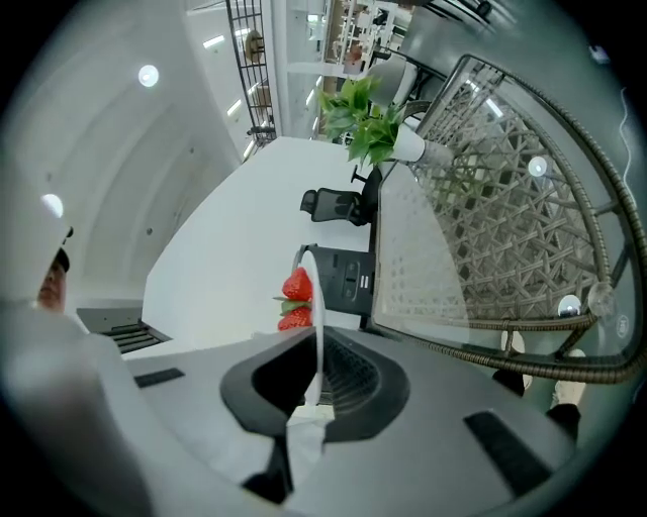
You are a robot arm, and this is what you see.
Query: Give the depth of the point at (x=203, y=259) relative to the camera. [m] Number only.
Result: 1.98
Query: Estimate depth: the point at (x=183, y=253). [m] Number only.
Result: 1.99
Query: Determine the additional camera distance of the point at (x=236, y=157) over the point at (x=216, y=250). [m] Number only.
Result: 3.29
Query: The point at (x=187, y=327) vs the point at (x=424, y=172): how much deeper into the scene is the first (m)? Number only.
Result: 1.35
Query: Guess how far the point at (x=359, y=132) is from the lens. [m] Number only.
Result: 0.33
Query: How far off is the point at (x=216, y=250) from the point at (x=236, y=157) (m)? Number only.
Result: 5.69
